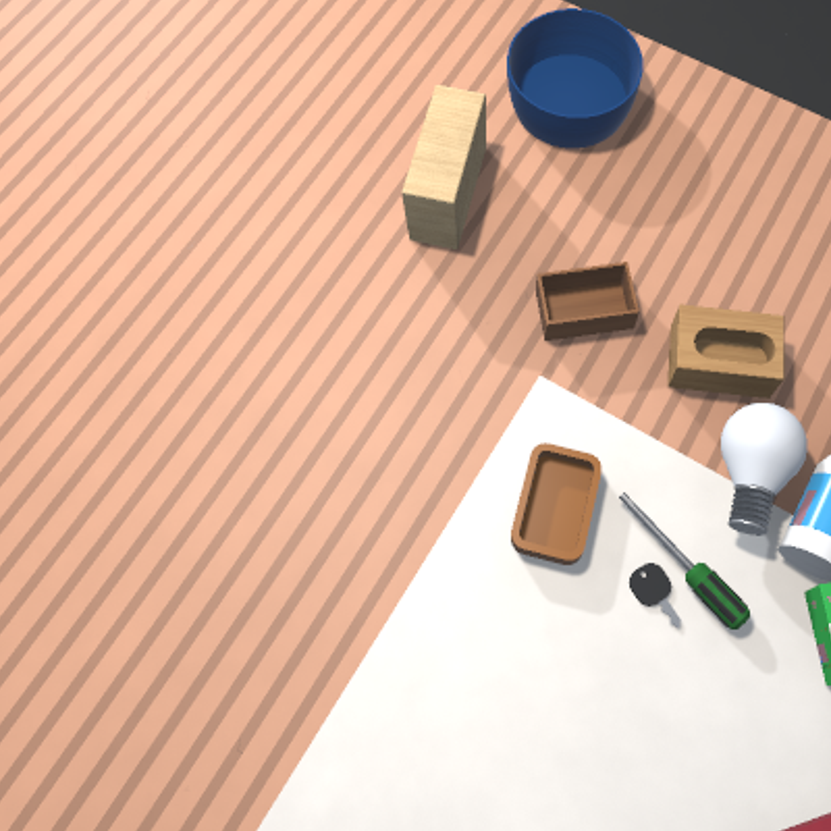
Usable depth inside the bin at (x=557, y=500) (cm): 1.4 centimetres
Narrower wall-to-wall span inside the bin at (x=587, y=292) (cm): 3.6 centimetres
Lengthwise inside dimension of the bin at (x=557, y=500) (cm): 6.3 centimetres
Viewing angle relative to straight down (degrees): 19 deg
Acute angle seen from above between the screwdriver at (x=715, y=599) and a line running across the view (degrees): 50 deg
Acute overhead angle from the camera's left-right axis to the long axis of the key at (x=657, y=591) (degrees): 60 deg
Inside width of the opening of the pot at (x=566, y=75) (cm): 10.3 centimetres
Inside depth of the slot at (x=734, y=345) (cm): 2.2 centimetres
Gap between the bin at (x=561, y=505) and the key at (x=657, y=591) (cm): 3.4 centimetres
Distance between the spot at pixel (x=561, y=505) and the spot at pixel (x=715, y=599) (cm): 11.5 centimetres
